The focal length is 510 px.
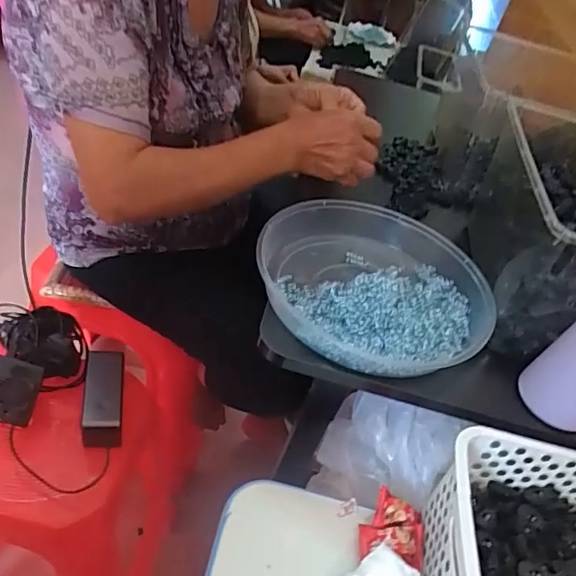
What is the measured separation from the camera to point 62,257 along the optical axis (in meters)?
0.807

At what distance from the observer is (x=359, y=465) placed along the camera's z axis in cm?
51.0

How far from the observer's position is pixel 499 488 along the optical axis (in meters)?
0.445

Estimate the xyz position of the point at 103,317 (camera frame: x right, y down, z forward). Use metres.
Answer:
(-0.320, 0.056, 0.869)

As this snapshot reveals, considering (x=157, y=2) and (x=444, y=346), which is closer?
(x=444, y=346)

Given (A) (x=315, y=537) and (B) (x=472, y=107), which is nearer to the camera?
(A) (x=315, y=537)

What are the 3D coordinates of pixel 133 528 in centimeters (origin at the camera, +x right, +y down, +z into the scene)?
(-31.2, 48.5, 94.8)

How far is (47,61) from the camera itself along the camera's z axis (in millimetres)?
601

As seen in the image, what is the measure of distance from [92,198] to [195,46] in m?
0.265

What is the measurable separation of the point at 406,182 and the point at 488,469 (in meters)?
0.455

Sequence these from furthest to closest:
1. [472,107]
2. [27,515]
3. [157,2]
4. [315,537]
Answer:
[472,107] → [157,2] → [27,515] → [315,537]

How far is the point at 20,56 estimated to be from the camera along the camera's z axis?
2.219 feet

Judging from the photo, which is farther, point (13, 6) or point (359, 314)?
point (13, 6)

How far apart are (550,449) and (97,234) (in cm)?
63.0

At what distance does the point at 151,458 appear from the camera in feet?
3.179

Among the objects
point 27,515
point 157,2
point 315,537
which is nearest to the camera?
point 315,537

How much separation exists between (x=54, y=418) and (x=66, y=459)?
2.92 inches

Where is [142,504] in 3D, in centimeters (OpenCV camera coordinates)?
(-29.7, 44.2, 96.8)

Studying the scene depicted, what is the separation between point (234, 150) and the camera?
1.999 feet

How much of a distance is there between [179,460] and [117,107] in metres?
0.693

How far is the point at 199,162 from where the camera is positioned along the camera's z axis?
0.602 metres

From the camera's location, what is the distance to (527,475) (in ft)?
1.448

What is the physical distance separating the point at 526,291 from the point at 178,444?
72.5 centimetres
